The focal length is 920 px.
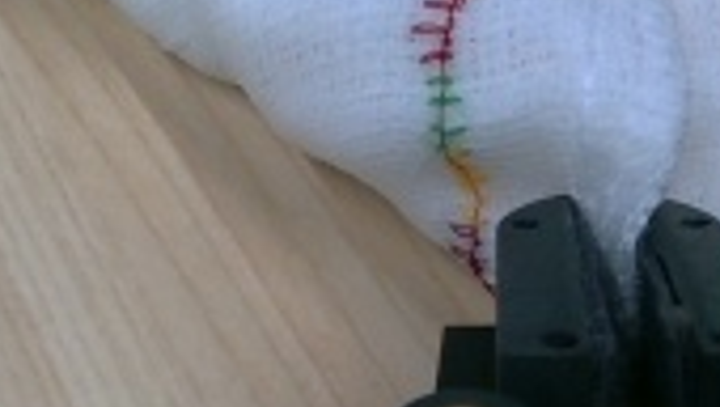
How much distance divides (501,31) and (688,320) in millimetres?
35

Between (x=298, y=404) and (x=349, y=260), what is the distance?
2.0cm

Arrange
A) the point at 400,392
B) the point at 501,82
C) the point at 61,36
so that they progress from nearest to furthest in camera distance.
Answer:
the point at 501,82 < the point at 400,392 < the point at 61,36

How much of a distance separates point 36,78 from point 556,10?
80 millimetres

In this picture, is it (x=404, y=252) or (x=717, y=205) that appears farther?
(x=404, y=252)

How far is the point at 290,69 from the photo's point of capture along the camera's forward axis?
9.6cm

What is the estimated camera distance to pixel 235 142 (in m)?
0.133

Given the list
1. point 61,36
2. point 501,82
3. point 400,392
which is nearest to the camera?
point 501,82

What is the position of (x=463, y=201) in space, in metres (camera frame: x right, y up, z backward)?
(0.011, 0.000, -0.097)

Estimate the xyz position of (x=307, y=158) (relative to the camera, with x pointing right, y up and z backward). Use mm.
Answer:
(-7, 6, -131)

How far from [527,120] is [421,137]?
0.035 feet

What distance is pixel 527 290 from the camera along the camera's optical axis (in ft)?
0.261

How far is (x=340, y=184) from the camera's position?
129 mm

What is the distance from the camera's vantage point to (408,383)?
11.5 centimetres

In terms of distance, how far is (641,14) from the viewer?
0.103m

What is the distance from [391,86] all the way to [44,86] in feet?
0.217

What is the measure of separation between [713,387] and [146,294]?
0.253ft

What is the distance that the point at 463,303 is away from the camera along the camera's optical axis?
0.368 ft

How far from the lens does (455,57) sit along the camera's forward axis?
0.091 m

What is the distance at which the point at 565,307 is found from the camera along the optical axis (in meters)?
0.076

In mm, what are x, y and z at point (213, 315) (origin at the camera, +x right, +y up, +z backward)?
(-18, -14, -121)

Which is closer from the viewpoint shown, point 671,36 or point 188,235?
point 671,36
